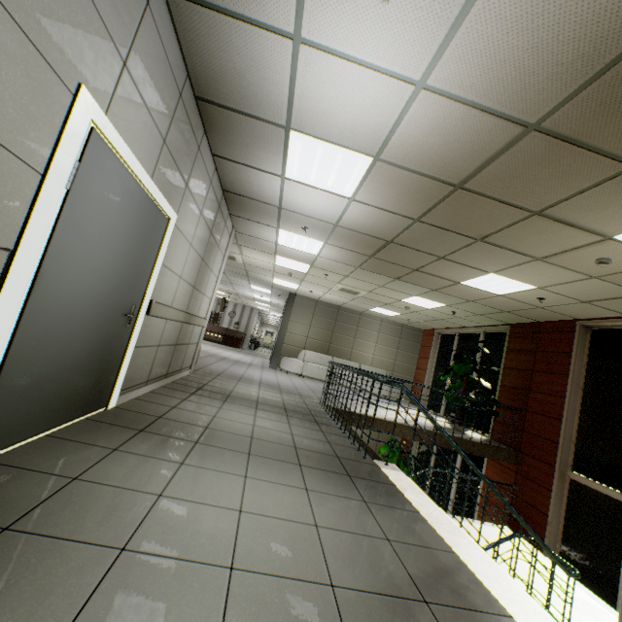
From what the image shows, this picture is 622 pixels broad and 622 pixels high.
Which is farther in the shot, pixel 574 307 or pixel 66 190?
pixel 574 307

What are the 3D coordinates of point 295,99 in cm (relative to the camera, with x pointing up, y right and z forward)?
(196, -14, 289)

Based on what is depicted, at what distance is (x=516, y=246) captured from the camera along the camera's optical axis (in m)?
4.52

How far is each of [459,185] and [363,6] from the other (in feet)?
6.87

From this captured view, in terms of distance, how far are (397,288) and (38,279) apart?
300 inches

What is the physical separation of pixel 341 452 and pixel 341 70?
3848 millimetres

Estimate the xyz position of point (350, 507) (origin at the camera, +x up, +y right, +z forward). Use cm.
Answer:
(-151, 30, 239)

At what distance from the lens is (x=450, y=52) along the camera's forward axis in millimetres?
2141

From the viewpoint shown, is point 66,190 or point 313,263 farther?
point 313,263

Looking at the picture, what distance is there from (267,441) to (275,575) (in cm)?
198

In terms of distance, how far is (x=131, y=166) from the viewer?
2.41m

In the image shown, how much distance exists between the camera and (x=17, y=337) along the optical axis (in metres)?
1.77

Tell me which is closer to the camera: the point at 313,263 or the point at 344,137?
the point at 344,137

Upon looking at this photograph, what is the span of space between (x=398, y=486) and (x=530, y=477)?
6.16 meters

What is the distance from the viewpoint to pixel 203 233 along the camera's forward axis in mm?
4848

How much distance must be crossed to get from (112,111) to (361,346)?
12.3m

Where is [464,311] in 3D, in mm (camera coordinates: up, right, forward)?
(-14, 4414, 8969)

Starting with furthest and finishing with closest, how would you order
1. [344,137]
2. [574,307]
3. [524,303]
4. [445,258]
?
[524,303] → [574,307] → [445,258] → [344,137]

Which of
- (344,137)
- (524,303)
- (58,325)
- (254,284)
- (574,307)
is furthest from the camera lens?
(254,284)

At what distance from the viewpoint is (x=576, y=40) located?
1.89 metres

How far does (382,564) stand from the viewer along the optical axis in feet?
5.90

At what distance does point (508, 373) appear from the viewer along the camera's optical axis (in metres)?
8.57

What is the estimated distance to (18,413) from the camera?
1.94 metres
